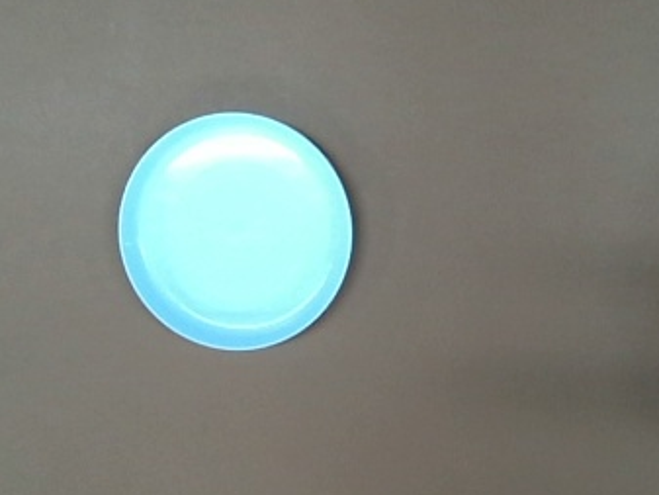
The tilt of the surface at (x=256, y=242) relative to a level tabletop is 1 deg.
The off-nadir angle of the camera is 8 deg.
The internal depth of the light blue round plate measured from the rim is 1.1 cm.
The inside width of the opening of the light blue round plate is 17.1 cm.
